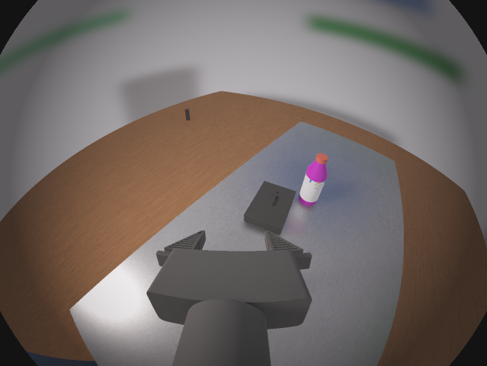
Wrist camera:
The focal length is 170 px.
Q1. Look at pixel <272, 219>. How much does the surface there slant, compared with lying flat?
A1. 0°

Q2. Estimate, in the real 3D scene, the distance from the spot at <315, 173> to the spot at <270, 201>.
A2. 5 inches

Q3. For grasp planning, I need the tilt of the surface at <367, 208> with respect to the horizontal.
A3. 0°

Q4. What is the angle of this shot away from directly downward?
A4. 48°

